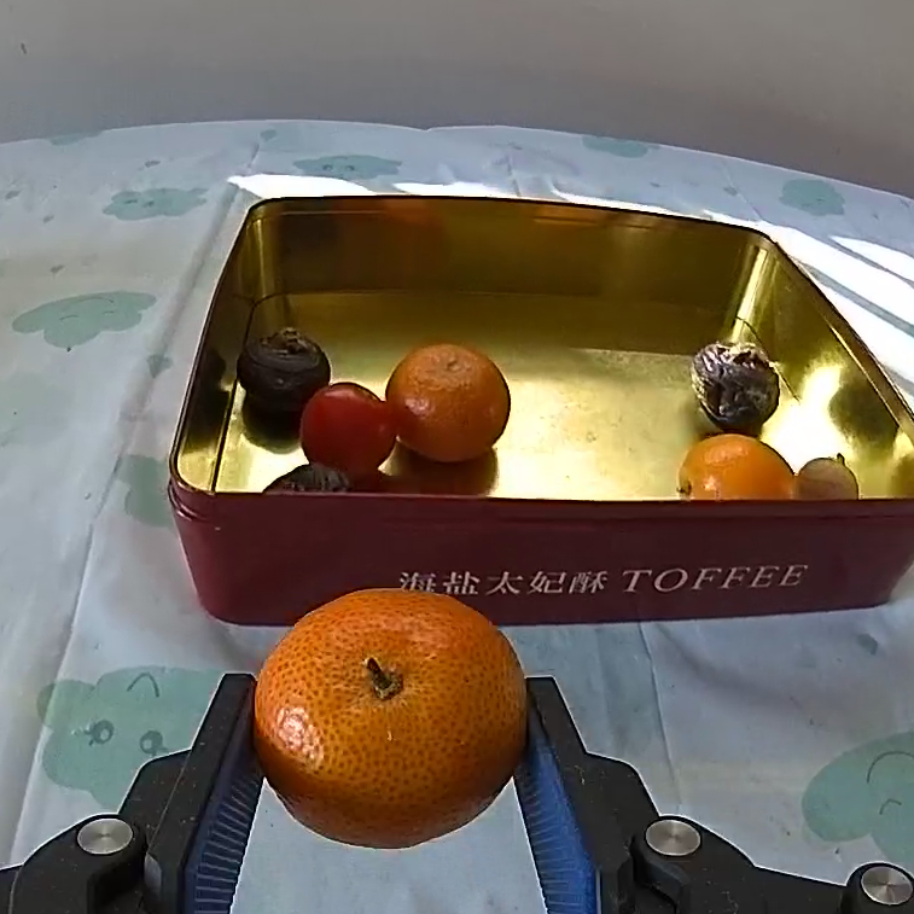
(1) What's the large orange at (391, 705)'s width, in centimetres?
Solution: Just about 3.9 centimetres.
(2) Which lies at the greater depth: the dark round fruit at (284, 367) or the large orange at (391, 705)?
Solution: The dark round fruit.
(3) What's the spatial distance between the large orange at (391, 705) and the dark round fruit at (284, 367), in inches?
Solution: roughly 7.1 inches
